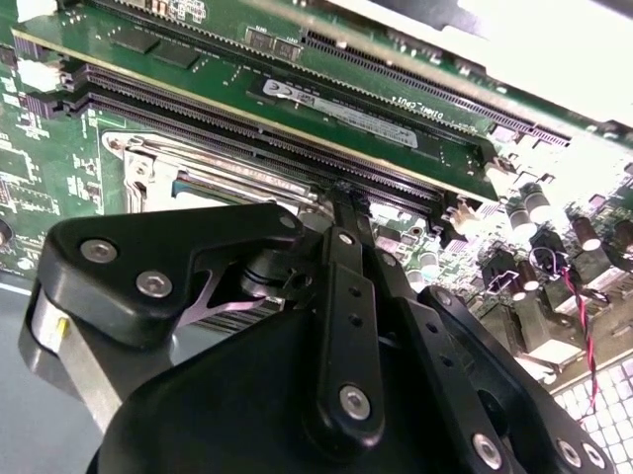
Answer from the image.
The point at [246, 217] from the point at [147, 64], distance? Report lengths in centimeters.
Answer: 4.7 centimeters
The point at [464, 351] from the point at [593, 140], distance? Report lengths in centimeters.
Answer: 6.6 centimeters
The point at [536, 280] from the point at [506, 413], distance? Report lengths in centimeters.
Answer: 8.9 centimeters
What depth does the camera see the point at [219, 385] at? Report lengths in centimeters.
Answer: 6.2 centimeters
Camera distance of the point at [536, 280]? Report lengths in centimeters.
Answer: 16.2 centimeters
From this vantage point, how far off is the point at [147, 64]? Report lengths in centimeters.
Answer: 10.1 centimeters
